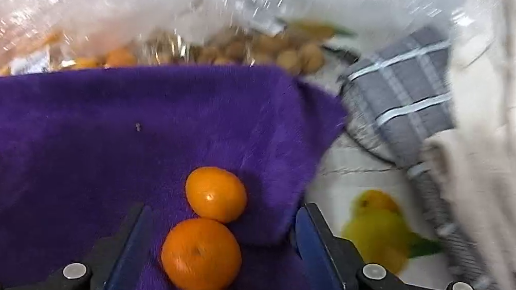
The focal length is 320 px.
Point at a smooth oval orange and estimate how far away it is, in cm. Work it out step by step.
Pixel: (216, 193)
Endpoints: (185, 186), (247, 202)
Span in pixels = sqrt((247 - 185)**2 + (202 - 186)**2) = 64 px
Real span ~ 3.7 cm
Depth = focal length * real span / span in pixels = 320 * 3.7 / 64 = 18.5 cm
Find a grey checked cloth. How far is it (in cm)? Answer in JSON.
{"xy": [396, 88], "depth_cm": 20.6}
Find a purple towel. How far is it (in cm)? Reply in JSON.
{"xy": [65, 148], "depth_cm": 22.8}
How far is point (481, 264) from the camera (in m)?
0.13
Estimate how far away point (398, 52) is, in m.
0.22
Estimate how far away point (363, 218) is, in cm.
18.8
